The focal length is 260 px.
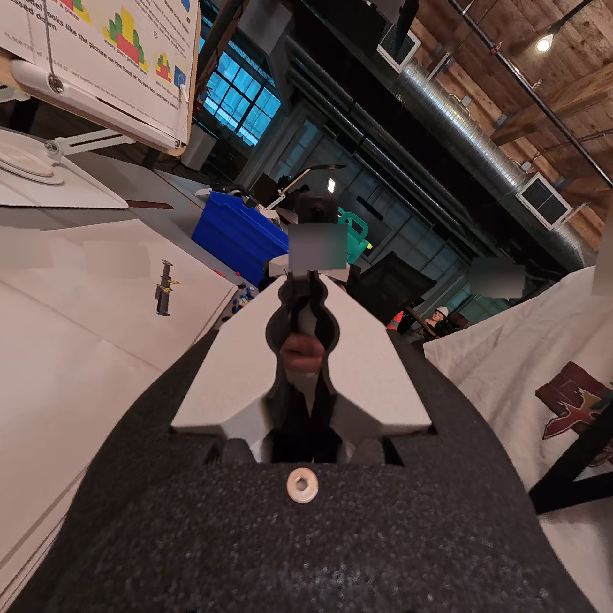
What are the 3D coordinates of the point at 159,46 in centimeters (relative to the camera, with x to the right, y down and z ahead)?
(-19.4, -34.2, 33.8)

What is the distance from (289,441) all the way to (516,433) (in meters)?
0.239

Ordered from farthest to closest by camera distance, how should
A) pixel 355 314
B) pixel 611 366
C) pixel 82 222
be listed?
1. pixel 82 222
2. pixel 611 366
3. pixel 355 314

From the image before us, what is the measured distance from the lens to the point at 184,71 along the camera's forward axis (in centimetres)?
39.8

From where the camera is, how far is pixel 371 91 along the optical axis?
4.429m

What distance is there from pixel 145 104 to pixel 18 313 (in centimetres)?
31.2

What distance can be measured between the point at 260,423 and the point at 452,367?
0.447 meters

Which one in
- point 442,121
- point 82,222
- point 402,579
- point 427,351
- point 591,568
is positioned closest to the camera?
point 402,579

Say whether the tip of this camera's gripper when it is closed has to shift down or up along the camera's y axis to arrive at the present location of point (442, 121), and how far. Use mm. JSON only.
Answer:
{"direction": "up", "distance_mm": 2213}

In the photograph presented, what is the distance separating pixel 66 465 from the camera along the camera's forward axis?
140 millimetres

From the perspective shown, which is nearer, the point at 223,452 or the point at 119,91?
the point at 223,452

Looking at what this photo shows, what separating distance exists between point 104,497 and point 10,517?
0.127m

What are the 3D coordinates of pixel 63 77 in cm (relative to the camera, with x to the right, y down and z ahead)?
(-22.3, -21.0, 23.6)

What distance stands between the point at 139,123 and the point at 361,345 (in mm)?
397

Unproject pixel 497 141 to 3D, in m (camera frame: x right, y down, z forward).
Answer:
(2.539, -2.195, 3.423)

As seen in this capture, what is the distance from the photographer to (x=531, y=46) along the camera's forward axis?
2564 mm

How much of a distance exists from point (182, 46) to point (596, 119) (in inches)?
168.45

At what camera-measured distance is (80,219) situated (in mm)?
329

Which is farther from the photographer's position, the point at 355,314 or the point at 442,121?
the point at 442,121

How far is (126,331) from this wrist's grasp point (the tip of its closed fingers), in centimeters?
18.8

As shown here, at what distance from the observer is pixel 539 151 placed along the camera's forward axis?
3.503m

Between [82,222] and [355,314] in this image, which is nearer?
[355,314]

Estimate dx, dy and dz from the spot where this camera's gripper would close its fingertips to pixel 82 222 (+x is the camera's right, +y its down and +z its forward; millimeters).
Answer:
(-285, -92, 174)

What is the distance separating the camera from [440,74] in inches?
132.91

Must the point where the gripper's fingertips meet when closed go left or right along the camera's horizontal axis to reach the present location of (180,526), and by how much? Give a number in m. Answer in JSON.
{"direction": "left", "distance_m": 0.022}

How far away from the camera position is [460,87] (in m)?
3.401

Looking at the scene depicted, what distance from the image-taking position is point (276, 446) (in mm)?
243
